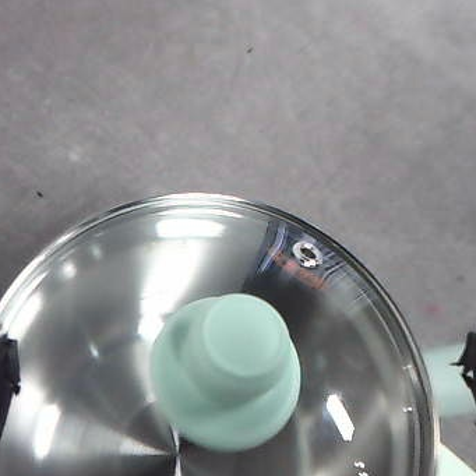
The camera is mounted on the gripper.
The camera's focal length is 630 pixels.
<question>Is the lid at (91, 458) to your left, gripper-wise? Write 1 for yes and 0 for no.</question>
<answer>1</answer>
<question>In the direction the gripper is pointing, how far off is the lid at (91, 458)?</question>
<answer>2.5 in</answer>
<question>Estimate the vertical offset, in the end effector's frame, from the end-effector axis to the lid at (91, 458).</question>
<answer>down 3.3 in</answer>
